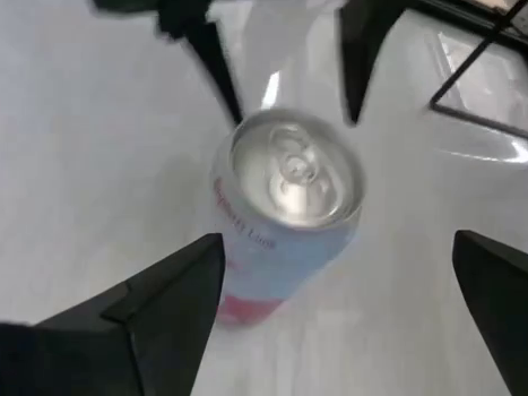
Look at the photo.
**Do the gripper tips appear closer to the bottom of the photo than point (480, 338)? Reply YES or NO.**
NO.

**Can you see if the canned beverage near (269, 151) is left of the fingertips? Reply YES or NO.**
YES.

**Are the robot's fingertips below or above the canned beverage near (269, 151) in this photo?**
Below.

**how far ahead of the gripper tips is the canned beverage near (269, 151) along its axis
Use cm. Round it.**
About 4cm.

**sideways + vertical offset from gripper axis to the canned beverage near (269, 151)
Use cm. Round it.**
Left 2cm / up 2cm.

